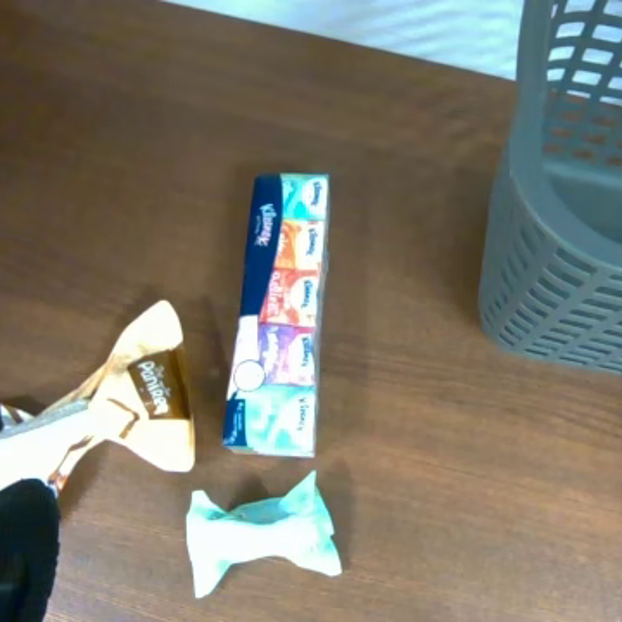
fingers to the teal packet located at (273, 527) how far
Around 37.1 cm.

